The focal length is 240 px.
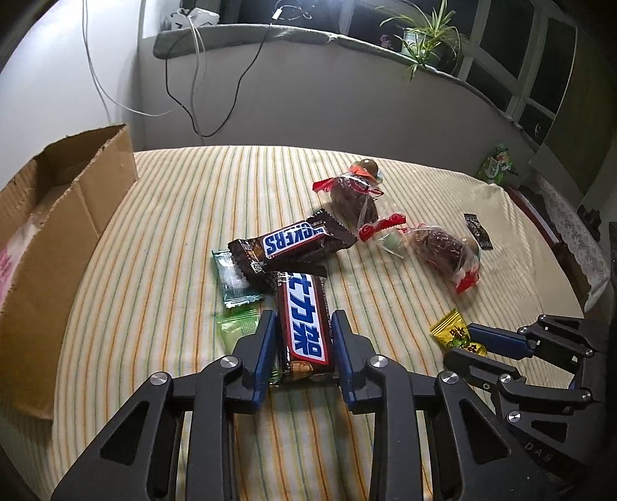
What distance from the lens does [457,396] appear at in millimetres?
55

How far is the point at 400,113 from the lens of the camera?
0.55m

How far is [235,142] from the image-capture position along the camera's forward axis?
56.4cm

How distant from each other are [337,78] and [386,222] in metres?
0.50

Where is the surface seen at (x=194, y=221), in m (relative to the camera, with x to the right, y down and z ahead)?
(-0.087, -0.028, 0.174)

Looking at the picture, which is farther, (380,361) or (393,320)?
(393,320)

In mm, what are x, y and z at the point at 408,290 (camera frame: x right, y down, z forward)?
(79, 26, 166)

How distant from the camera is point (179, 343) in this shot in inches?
4.41

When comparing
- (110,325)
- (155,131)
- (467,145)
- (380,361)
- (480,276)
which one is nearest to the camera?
(380,361)

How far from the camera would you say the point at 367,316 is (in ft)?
0.48

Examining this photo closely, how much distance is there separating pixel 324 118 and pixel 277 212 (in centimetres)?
48.7

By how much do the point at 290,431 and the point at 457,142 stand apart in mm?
908

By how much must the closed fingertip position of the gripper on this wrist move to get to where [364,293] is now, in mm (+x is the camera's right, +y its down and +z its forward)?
(42, -9, 27)

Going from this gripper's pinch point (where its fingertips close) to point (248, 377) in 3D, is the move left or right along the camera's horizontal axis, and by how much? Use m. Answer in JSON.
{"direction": "left", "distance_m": 0.019}

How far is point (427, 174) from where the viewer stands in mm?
307

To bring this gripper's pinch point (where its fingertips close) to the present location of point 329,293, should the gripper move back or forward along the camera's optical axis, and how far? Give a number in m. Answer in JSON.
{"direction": "forward", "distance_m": 0.023}

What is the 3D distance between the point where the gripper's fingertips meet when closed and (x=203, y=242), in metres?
0.09

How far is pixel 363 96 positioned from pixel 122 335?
66.9cm

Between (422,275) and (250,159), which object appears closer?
(422,275)

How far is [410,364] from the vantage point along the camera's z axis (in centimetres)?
12.5

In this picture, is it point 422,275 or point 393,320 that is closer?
point 393,320

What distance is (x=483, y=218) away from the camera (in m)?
0.27

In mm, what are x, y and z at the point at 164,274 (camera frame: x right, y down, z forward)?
(-93, 13, 139)

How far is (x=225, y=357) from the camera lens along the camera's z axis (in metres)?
0.08

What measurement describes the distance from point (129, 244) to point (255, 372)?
0.15 metres

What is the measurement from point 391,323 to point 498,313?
0.12 m

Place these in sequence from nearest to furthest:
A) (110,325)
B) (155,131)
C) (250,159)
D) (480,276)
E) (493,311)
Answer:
(110,325), (493,311), (480,276), (250,159), (155,131)
